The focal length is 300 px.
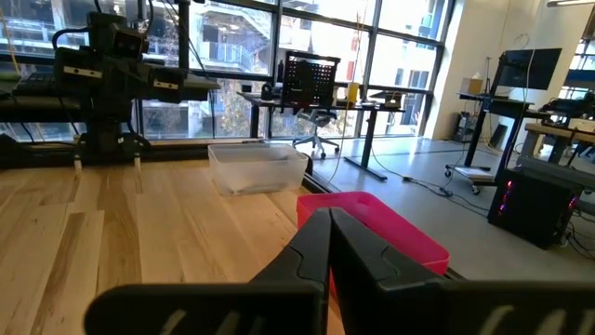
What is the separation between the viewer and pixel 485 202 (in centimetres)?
299.0

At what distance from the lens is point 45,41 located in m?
2.68

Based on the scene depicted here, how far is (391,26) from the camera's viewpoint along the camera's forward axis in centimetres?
439.1

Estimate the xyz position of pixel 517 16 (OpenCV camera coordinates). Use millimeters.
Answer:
(3402, -2409, 4748)

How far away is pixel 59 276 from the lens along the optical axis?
327mm

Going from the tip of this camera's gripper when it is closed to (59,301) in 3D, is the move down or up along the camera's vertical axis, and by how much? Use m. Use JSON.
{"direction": "down", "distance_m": 0.114}

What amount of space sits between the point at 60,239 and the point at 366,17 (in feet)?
14.76

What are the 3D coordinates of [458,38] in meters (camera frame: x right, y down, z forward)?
(2.438, -2.026, 4.697)

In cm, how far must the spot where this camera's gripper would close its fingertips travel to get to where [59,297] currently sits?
33.8

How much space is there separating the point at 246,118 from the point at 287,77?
52.29 inches

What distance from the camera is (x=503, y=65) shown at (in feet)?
9.56

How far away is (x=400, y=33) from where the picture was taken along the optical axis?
4.49 meters

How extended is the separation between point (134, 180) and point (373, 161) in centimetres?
352.2

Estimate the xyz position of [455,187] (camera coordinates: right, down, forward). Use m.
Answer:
(1.665, 0.217, 3.300)

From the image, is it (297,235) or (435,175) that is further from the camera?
(435,175)

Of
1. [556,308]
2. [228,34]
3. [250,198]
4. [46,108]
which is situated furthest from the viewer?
[228,34]

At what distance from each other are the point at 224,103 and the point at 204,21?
891 mm

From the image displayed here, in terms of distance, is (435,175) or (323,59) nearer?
(323,59)

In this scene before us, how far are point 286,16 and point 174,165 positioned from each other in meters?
3.47

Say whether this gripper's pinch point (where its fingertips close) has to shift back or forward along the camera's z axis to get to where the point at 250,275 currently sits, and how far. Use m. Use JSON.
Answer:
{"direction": "forward", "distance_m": 0.258}

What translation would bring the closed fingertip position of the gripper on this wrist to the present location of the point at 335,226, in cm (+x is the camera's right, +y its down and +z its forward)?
(-0.1, -0.1, -2.1)

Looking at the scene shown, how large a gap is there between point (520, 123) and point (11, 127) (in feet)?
11.70

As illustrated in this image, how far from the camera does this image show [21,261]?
34.1 cm

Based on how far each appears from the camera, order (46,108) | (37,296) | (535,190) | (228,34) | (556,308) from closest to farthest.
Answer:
(556,308) → (37,296) → (46,108) → (535,190) → (228,34)

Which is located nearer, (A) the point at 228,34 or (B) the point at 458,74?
(A) the point at 228,34

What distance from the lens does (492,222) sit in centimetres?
258.1

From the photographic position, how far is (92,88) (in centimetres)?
47.2
